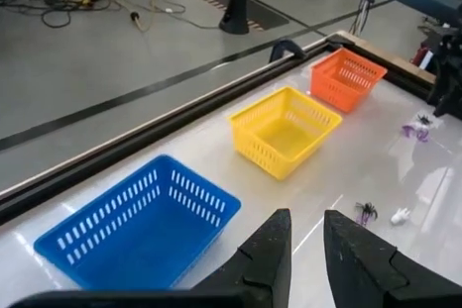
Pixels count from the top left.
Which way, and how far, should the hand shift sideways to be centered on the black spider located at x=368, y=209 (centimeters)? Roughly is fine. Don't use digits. Eleven centimetres right.
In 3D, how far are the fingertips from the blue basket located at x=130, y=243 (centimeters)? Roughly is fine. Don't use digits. Twenty-nine centimetres.
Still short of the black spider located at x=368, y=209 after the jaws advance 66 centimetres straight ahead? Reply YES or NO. NO.
